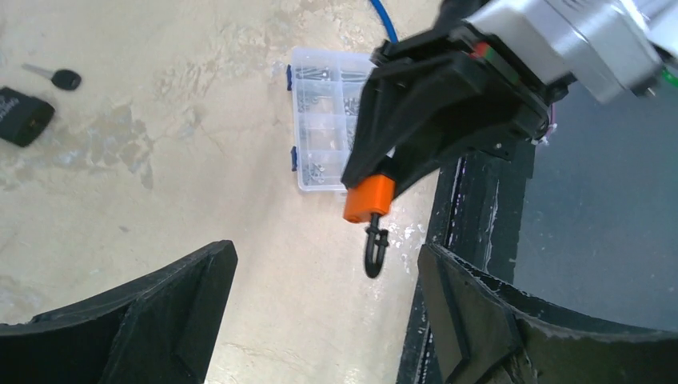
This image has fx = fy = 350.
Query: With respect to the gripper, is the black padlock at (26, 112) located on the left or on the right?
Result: left
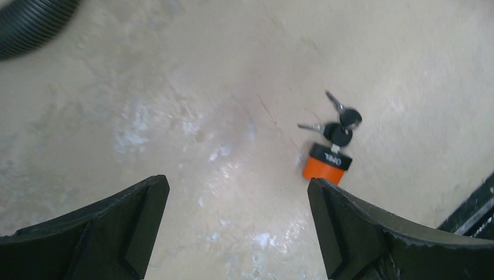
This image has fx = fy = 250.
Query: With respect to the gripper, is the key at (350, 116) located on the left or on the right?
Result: right
